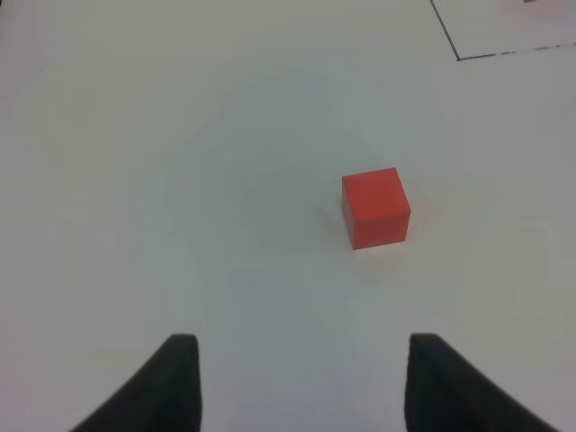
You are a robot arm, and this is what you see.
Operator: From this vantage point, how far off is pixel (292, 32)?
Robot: The camera is 54.3 centimetres from pixel (292, 32).
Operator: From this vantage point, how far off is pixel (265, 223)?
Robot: The camera is 40.9 centimetres from pixel (265, 223).
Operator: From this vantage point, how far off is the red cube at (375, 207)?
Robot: The camera is 36.3 centimetres from the red cube at (375, 207).
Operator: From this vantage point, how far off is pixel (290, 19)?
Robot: The camera is 55.6 centimetres from pixel (290, 19).
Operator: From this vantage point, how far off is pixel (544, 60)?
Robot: The camera is 50.3 centimetres from pixel (544, 60).
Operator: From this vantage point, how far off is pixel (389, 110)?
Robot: The camera is 47.4 centimetres from pixel (389, 110).
